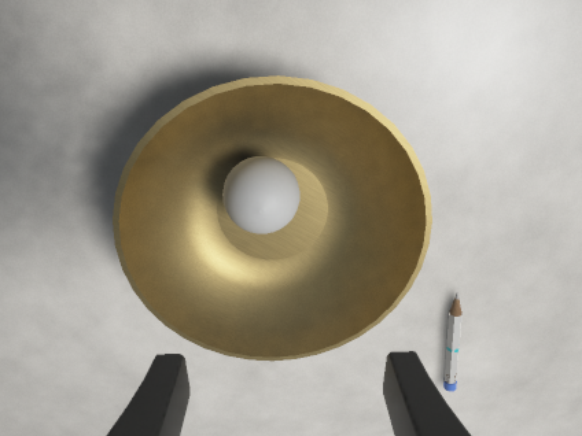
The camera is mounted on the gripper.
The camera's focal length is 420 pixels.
> Could you estimate how far the ball at (261,195) is from the camera?
It's about 0.201 meters away.
> What is the distance between the camera and the pencil at (453,346)?
Somewhere near 0.296 meters.
> From this vantage point, how far off is the bowl at (293,268)?
Roughly 0.264 meters.
> How far apart are the pencil at (453,346) and the ball at (261,195) in real space, point to point?
Somewhere around 0.191 meters.
> Guess how far the spot at pixel (400,45) is from the lens.
The camera is 0.219 meters from the spot at pixel (400,45).
> Work out how far the spot at pixel (424,362) is from the camera's viewpoint.
Roughly 0.313 meters from the viewpoint.
